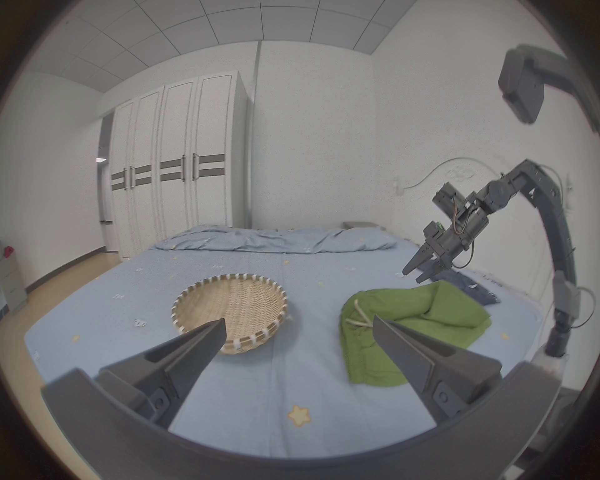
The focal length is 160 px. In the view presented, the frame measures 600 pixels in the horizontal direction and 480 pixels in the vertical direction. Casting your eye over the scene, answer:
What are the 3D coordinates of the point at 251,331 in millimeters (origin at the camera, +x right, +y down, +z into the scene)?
(-120, 224, 356)

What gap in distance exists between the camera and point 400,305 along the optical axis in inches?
14.88

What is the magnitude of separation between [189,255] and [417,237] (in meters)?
1.617

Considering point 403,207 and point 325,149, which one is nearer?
point 403,207

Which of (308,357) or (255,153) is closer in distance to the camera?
(308,357)

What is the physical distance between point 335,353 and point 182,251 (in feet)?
3.163

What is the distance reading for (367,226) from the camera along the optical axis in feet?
5.798

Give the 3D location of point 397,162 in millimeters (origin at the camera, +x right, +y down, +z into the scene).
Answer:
(964, -766, 1359)

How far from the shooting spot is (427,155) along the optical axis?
0.959 m

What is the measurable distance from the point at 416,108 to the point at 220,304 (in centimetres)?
188.0

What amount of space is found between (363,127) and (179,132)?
204.6 centimetres

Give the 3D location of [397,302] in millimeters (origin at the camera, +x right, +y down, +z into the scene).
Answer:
(263, 169, 383)

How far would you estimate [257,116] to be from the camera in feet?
5.150

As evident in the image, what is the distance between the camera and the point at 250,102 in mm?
1488

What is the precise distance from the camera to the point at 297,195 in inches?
74.11

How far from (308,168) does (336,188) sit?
0.415 meters

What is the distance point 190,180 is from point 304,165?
4.006 ft

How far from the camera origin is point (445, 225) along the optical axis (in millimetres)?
856

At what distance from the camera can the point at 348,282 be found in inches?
23.65

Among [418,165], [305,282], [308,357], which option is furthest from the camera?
[418,165]

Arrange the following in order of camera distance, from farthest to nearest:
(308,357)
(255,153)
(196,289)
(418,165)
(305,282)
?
(255,153) → (418,165) → (305,282) → (196,289) → (308,357)

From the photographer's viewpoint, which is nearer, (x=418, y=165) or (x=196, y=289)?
(x=196, y=289)

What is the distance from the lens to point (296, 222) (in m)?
1.963
